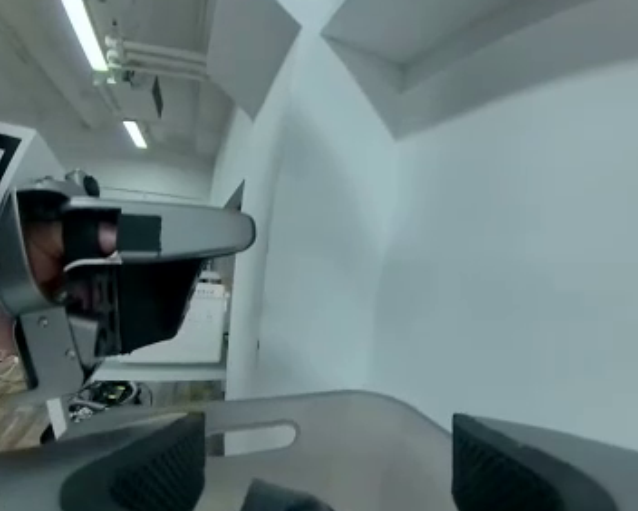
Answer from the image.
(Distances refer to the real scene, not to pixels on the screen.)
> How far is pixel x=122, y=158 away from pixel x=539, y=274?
583.7 cm
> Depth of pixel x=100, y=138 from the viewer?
405.9 cm
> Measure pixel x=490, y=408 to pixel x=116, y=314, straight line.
34.7 cm
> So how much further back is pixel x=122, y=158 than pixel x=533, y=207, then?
406.1 cm
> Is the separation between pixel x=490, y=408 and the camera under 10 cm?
No
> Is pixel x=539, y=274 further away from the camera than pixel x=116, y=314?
Yes
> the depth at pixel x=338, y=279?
40.7 cm
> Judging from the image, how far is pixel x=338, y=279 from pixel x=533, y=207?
27.0 cm
